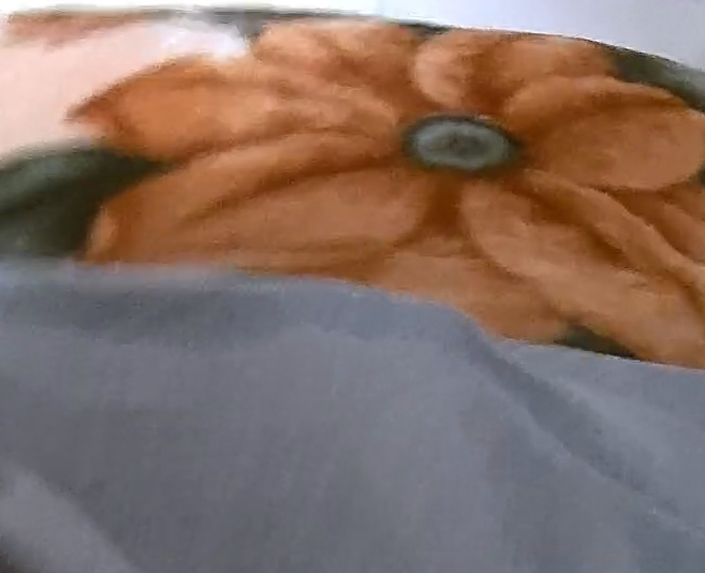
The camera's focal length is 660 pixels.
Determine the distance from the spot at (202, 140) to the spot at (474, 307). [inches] 9.1 inches
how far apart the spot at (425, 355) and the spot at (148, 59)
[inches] 15.0 inches
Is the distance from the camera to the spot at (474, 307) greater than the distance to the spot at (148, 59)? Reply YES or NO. NO
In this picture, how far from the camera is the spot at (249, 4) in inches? 26.7 inches
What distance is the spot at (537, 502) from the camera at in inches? 6.9 inches
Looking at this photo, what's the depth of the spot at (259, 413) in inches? 7.8 inches
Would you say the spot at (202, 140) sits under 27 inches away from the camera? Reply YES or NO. YES
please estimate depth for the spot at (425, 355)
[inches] 8.7 inches
